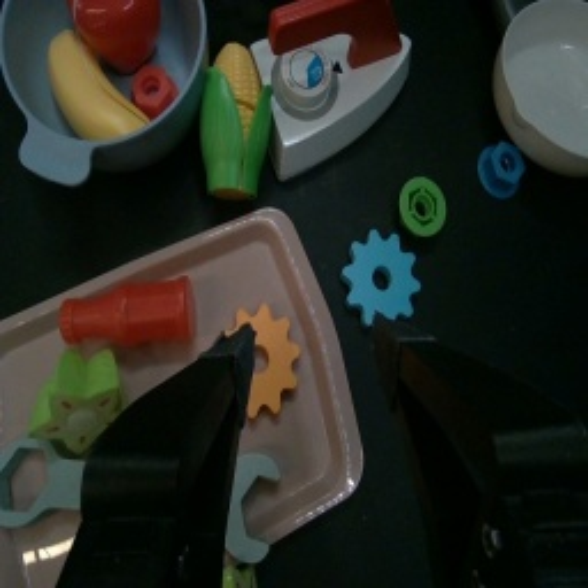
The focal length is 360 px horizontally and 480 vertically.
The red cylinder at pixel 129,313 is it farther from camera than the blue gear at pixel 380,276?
No
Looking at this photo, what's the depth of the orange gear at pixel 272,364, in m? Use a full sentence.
The distance between the lens and the orange gear at pixel 272,364 is 0.226 m.
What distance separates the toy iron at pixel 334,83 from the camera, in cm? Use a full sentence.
The distance from the camera to the toy iron at pixel 334,83 is 25.1 cm.
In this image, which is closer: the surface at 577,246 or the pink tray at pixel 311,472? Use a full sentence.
Of the pink tray at pixel 311,472 and the surface at 577,246, the one nearer the lens is the pink tray at pixel 311,472.
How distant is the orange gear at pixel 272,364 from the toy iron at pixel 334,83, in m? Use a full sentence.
The toy iron at pixel 334,83 and the orange gear at pixel 272,364 sit about 0.151 m from each other.
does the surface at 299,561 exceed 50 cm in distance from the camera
No
